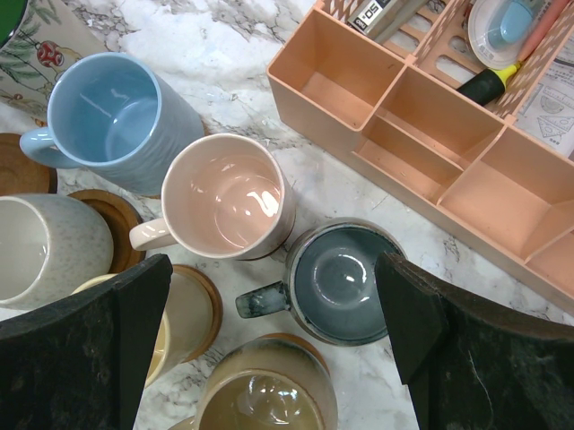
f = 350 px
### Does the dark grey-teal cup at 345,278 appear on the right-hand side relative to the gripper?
Yes.

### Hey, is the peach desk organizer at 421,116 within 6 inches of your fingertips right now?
No.

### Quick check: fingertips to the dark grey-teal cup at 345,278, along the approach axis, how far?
1.8 inches.

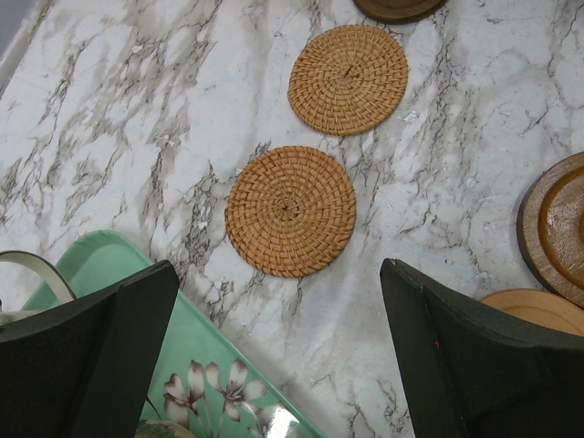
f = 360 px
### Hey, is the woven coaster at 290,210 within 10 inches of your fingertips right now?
Yes.

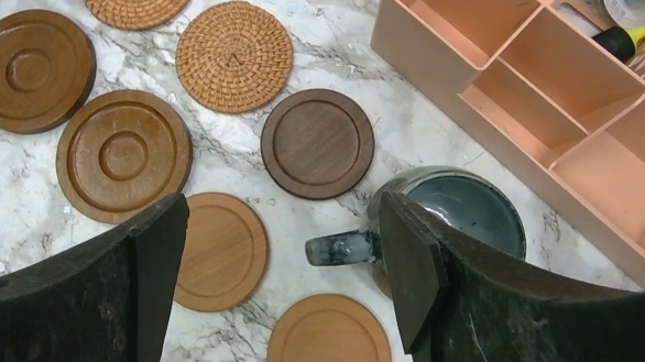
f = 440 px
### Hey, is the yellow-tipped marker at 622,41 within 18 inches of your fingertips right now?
Yes.

